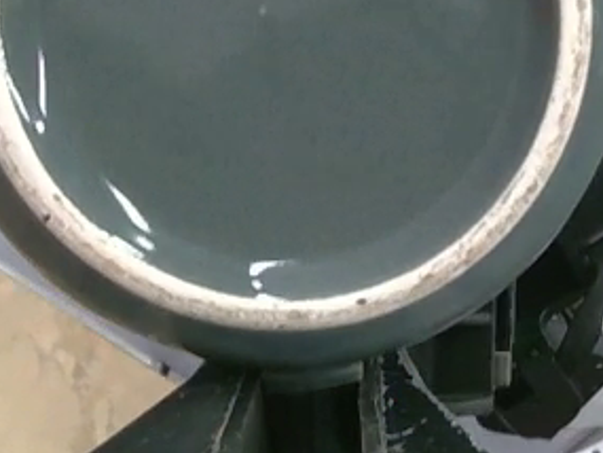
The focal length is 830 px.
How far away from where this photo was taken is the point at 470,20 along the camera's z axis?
0.303 feet

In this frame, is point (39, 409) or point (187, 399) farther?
point (39, 409)

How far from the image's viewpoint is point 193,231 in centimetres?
9.7

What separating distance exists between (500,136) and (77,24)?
0.049 m

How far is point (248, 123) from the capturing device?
3.69 inches

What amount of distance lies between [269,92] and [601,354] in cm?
30.0

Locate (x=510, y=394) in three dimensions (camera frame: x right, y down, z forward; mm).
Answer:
(86, 69, 336)

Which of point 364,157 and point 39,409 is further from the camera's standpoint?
point 39,409

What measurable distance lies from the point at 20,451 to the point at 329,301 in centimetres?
55.2

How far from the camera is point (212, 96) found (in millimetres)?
93

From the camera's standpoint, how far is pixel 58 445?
0.615 metres

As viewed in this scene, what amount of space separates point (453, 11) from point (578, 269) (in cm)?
24.9

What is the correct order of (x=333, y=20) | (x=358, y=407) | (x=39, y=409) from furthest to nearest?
(x=39, y=409) → (x=358, y=407) → (x=333, y=20)

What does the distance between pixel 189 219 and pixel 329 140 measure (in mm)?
19

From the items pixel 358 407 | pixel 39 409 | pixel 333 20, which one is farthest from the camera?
pixel 39 409

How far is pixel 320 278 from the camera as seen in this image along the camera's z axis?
0.095 meters

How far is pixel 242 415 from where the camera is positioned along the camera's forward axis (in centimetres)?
9.8

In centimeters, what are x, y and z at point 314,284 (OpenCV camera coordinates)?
(0.2, 0.7, 9.5)

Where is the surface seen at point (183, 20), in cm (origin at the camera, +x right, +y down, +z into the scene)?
(-1.3, -2.3, 9.2)

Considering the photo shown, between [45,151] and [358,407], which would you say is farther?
[358,407]

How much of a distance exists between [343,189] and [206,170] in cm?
1.6

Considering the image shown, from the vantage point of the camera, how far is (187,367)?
0.769m

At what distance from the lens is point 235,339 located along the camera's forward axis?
0.096m
